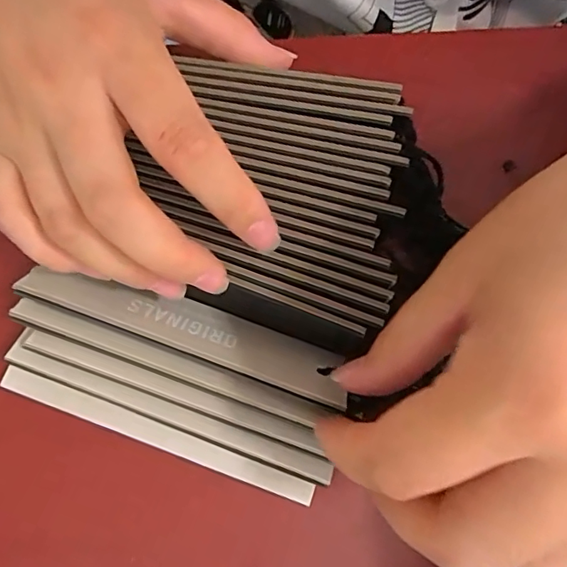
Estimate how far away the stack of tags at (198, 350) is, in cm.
18.9
